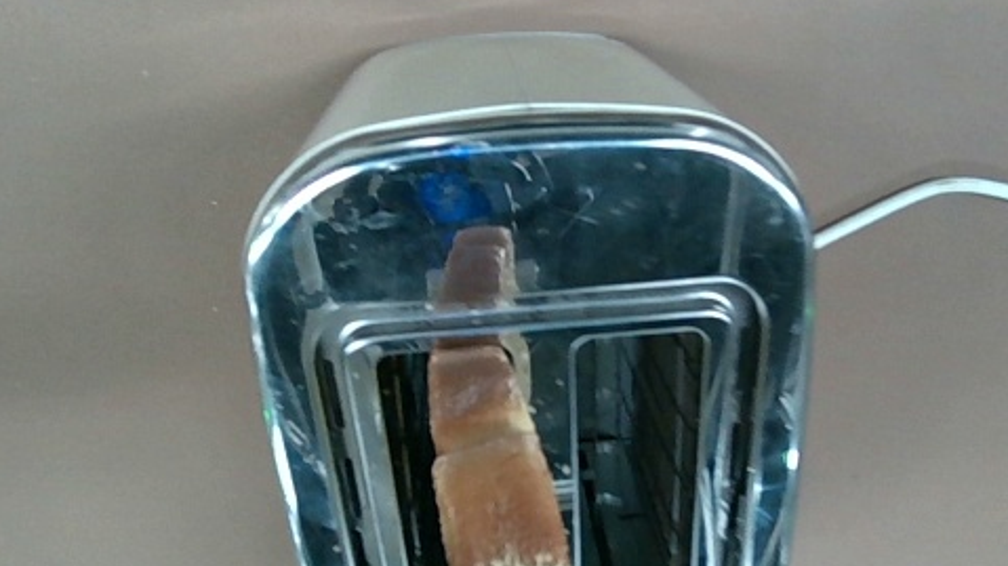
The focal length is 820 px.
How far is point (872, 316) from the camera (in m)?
0.433
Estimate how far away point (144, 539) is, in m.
0.438
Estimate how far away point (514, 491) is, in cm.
13.7
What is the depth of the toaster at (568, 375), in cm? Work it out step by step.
True size ≈ 14.8 cm
Edge pixels: (259, 367), (805, 382)
Size in pixels = sqrt((805 - 259)^2 + (382 - 367)^2) = 546 px
Depth = focal length * true size / size in pixels = 820 * 14.8 / 546 = 22.2 cm
